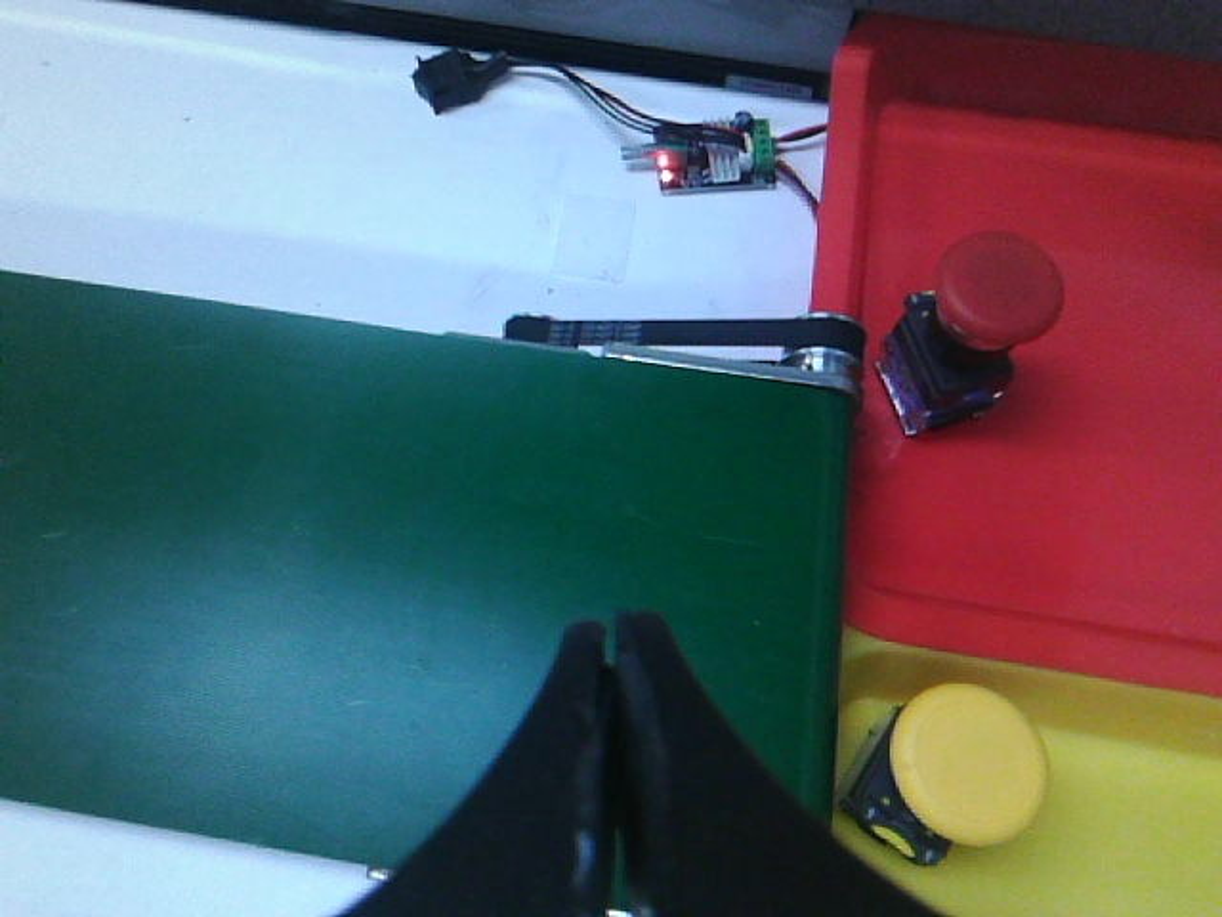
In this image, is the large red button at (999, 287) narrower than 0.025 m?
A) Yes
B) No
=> B)
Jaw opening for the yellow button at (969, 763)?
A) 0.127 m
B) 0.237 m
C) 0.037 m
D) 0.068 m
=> C)
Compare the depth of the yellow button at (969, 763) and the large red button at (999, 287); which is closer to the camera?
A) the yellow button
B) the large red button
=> A)
